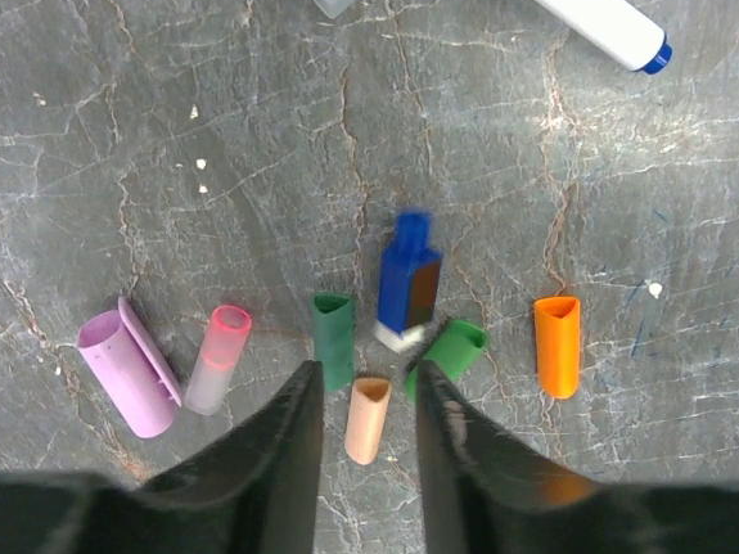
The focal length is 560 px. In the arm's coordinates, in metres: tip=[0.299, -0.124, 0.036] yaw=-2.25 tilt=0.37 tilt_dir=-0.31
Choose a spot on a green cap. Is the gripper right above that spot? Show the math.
Green cap: pixel (332, 305)
Going straight down, the gripper lands at: (379, 326)
Error right in the image ≈ -0.015 m
Error up in the image ≈ 0.006 m
Image right, in the arm's axes = (cos(yaw), sin(yaw)) = (cos(-2.25), sin(-2.25)) = (-0.628, -0.778)
Image up, in the arm's axes = (-sin(yaw), cos(yaw)) = (0.778, -0.628)
Move = error right × image right + error up × image up = -0.015 × (-0.628, -0.778) + 0.006 × (0.778, -0.628) = (0.014, 0.008) m
Goal = tip + move = (0.299, -0.124) + (0.014, 0.008) = (0.313, -0.116) m
Length of the move = √(0.014² + 0.008²) = 0.016 m
Lined up (within 0.02 m)? 0.016 < 0.02, so yes
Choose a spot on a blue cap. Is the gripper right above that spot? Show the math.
Blue cap: pixel (661, 61)
Going straight down, the gripper lands at: (379, 326)
Error right in the image ≈ 0.062 m
Error up in the image ≈ 0.076 m
Image right, in the arm's axes = (cos(yaw), sin(yaw)) = (cos(-2.25), sin(-2.25)) = (-0.628, -0.778)
Image up, in the arm's axes = (-sin(yaw), cos(yaw)) = (0.778, -0.628)
Move = error right × image right + error up × image up = 0.062 × (-0.628, -0.778) + 0.076 × (0.778, -0.628) = (0.020, -0.096) m
Goal = tip + move = (0.299, -0.124) + (0.020, -0.096) = (0.319, -0.220) m
Length of the move = √(0.020² + (-0.096)²) = 0.098 m
Lined up (within 0.02 m)? 0.098 ≥ 0.02, so no
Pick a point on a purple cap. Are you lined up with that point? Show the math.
Purple cap: pixel (116, 345)
Going straight down, the gripper lands at: (379, 326)
Error right in the image ≈ -0.078 m
Error up in the image ≈ -0.002 m
Image right, in the arm's axes = (cos(yaw), sin(yaw)) = (cos(-2.25), sin(-2.25)) = (-0.628, -0.778)
Image up, in the arm's axes = (-sin(yaw), cos(yaw)) = (0.778, -0.628)
Move = error right × image right + error up × image up = -0.078 × (-0.628, -0.778) + (-0.002) × (0.778, -0.628) = (0.047, 0.062) m
Goal = tip + move = (0.299, -0.124) + (0.047, 0.062) = (0.346, -0.062) m
Length of the move = √(0.047² + 0.062²) = 0.078 m
Lined up (within 0.02 m)? 0.078 ≥ 0.02, so no
